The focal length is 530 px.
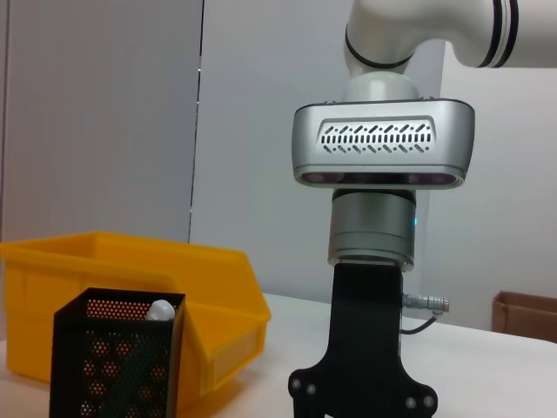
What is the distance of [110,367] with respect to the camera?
32.4 centimetres

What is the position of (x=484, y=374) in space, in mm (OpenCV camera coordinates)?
(230, 177, 583)

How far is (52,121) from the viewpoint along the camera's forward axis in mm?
607

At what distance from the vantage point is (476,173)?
2555mm

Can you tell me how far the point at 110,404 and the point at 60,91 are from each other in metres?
0.41

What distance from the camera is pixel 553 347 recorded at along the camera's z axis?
0.70 metres

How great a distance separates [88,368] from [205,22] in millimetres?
717

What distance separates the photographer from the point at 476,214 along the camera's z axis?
258.8 centimetres

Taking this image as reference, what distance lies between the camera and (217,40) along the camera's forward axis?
90.2 cm

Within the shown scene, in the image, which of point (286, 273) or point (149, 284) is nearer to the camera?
point (149, 284)

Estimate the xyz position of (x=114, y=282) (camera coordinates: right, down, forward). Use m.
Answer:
(-0.126, 0.056, 0.424)

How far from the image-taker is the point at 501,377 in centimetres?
57.8

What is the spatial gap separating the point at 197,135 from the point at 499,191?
2028mm

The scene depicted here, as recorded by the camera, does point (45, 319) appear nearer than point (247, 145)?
Yes

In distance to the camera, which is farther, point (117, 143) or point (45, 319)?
point (117, 143)

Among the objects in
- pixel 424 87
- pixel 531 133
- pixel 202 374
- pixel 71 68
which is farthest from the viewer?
pixel 531 133

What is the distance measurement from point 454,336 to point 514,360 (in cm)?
9.1

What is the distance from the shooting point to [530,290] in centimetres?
258.5

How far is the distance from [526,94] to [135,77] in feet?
7.16

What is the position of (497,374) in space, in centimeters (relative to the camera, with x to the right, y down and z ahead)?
(24.6, 17.8, 58.6)

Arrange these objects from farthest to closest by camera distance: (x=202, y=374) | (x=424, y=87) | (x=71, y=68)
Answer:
(x=424, y=87)
(x=71, y=68)
(x=202, y=374)

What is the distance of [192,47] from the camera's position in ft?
2.90

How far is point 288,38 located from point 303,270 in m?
0.38
